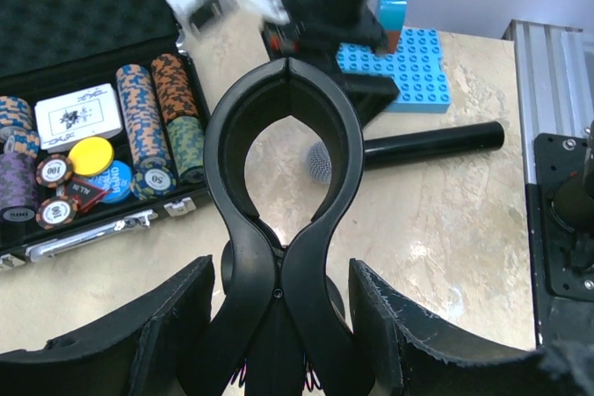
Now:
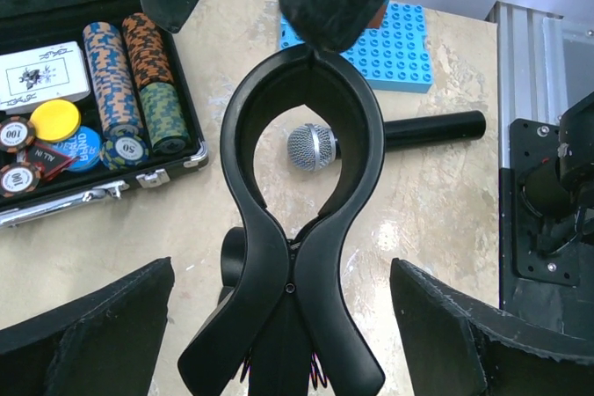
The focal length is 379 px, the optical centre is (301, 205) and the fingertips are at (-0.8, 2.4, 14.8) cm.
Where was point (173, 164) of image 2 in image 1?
[198, 192]
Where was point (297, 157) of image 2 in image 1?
[317, 180]
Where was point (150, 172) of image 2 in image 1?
[177, 201]
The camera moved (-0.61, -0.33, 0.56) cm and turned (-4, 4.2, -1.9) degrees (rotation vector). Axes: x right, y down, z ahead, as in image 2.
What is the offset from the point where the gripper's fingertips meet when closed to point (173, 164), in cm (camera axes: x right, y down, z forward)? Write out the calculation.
Match in image 1: (198, 192)
Lens distortion: small
Without the rotation = (198, 192) rotated by (4, -4.2, 1.9) degrees = (168, 161)
Parallax in x = 168 − 173 = -5 px, too small to triangulate
Depth by eye ≈ 37.6 cm
Right of the camera = (x − centre x) × depth ÷ focal length = (173 − 301) × 37.6 ÷ 379 = -12.7 cm
Down from the camera = (y − centre y) × depth ÷ focal length = (164 − 205) × 37.6 ÷ 379 = -4.1 cm
From the fingertips = (right, down, depth) − fingertips = (-12.7, -4.1, 37.6) − (-0.8, 2.4, 14.8) = (-11.9, -6.5, 22.8) cm
Would the fingertips close on that exact spot? no
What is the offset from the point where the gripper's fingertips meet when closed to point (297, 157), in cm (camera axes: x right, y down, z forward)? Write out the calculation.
Match in image 1: (317, 180)
Lens distortion: small
Without the rotation = (317, 180) rotated by (4, -4.2, 1.9) degrees = (290, 153)
Parallax in x = 290 − 297 = -7 px, too small to triangulate
Depth by eye ≈ 40.5 cm
Right of the camera = (x − centre x) × depth ÷ focal length = (297 − 301) × 40.5 ÷ 379 = -0.4 cm
Down from the camera = (y − centre y) × depth ÷ focal length = (157 − 205) × 40.5 ÷ 379 = -5.1 cm
From the fingertips = (right, down, depth) − fingertips = (-0.4, -5.1, 40.5) − (-0.8, 2.4, 14.8) = (0.4, -7.5, 25.7) cm
Would the fingertips close on that exact spot? no
